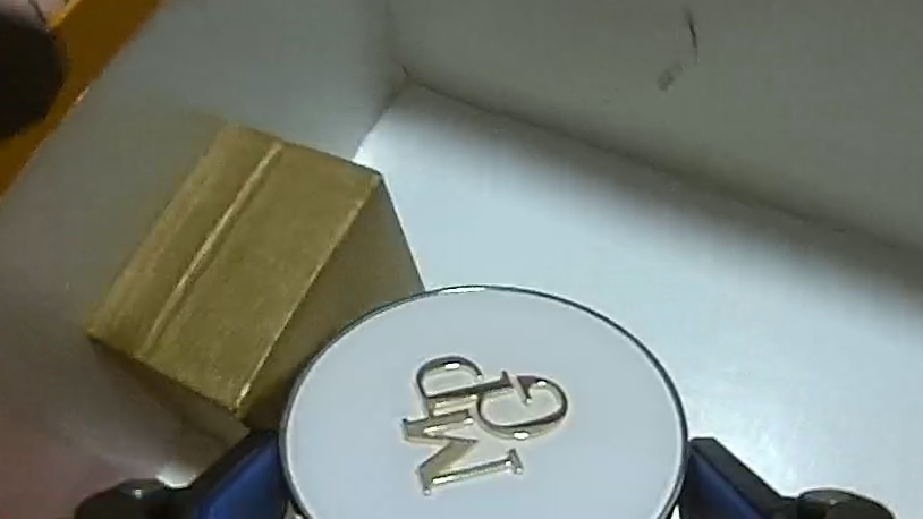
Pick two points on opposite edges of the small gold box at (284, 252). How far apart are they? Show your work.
Physical size ≈ 6.3 cm
Endpoints: (166, 394), (357, 165)
Apparent size = √((357 − 166)² + (394 − 165)²) = 298 px
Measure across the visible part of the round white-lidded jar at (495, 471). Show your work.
Physical size ≈ 6.1 cm
Endpoints: (286, 474), (682, 469)
Apparent size = √((682 − 286)² + (474 − 469)²) = 396 px
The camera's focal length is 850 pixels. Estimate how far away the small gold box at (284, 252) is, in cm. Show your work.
Depth = focal length × physical size / apparent size = 850 × 6.3 / 298 = 18.0 cm
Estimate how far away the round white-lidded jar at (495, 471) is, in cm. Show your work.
Depth = focal length × physical size / apparent size = 850 × 6.1 / 396 = 13.1 cm
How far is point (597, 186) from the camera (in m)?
0.235
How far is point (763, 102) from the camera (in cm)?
20.0
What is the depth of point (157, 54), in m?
0.157
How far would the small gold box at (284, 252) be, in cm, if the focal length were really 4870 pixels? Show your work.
Depth = focal length × physical size / apparent size = 4870 × 6.3 / 298 = 103.0 cm
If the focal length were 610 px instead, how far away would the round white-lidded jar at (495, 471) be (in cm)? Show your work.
Depth = focal length × physical size / apparent size = 610 × 6.1 / 396 = 9.4 cm
